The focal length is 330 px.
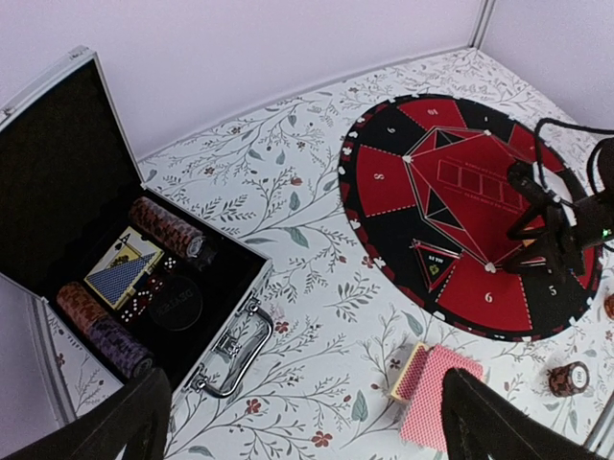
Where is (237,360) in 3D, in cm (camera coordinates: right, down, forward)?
(-6.9, 14.0, 31.5)

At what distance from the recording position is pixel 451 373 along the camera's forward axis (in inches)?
3.52

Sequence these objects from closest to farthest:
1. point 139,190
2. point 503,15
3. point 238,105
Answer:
point 139,190
point 238,105
point 503,15

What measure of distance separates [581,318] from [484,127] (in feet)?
1.237

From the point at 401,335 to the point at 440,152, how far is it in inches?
12.04

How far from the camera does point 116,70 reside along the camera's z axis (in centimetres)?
35.4

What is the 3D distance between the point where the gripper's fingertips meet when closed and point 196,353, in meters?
0.230

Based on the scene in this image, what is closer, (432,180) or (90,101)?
(90,101)

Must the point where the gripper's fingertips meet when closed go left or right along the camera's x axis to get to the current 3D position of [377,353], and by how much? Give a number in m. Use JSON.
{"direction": "right", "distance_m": 0.077}

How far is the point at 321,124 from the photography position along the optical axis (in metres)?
0.516

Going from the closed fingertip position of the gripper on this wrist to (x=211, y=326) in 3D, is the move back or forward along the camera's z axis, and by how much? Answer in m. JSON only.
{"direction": "forward", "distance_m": 0.210}

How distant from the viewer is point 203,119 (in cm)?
50.9

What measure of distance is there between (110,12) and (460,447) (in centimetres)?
48.3

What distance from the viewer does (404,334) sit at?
334 millimetres

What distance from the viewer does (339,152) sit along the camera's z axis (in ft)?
1.574

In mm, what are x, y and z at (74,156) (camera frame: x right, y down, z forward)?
(-229, -69, 267)

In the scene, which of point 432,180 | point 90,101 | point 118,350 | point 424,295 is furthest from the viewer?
point 432,180

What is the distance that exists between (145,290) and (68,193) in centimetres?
13.8

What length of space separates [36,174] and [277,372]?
1.010 ft

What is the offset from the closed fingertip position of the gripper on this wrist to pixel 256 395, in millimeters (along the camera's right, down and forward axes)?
(-48, 119, 203)

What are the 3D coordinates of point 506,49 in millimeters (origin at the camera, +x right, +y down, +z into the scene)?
(573, -501, 714)

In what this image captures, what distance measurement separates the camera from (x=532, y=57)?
65.5 cm

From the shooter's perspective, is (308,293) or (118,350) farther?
(308,293)

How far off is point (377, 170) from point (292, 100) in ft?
0.691

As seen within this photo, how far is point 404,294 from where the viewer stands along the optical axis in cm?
35.9

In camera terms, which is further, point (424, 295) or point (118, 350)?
point (424, 295)

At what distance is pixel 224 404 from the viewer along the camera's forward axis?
28.9 centimetres
